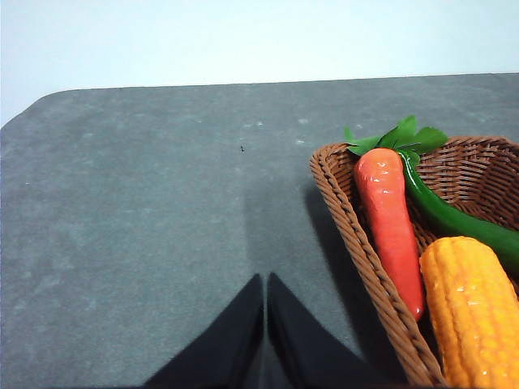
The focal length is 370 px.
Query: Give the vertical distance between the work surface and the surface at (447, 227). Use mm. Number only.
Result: 28
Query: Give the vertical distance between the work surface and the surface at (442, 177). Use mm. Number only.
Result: 32
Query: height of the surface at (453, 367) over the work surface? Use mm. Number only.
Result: 45
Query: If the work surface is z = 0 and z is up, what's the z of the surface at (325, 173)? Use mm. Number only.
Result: 65
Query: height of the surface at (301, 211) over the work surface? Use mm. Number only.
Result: 0
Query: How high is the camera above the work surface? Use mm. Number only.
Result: 211
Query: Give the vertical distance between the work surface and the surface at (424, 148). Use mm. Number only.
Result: 64
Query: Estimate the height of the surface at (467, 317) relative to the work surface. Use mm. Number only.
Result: 56
